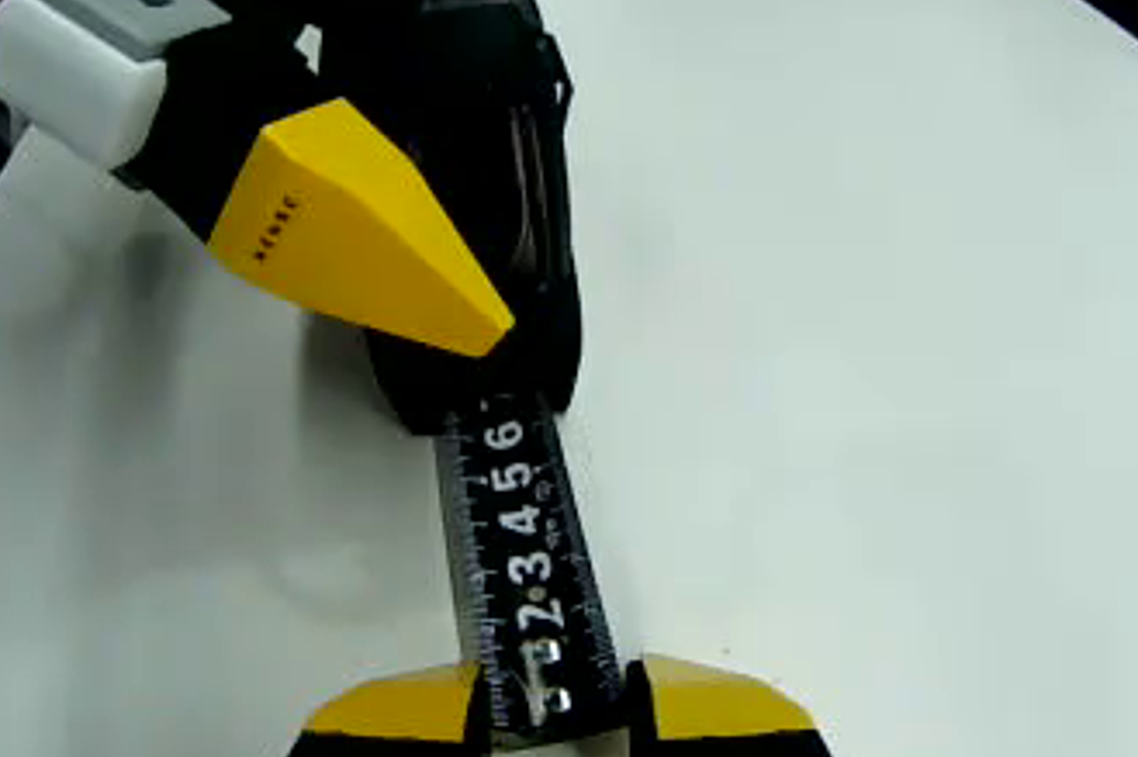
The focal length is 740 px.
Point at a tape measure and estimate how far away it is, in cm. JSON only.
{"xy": [527, 596], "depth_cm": 11.9}
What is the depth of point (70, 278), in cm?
20.3
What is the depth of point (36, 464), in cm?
15.7
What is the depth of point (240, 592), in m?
0.14
